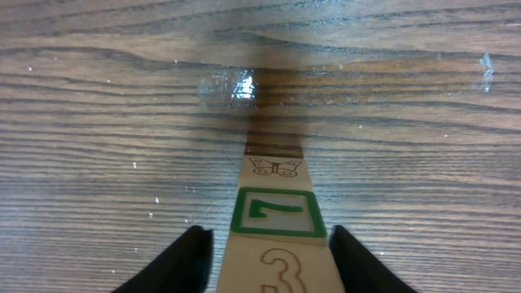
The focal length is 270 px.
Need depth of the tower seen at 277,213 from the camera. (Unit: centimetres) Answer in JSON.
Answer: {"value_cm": 9}
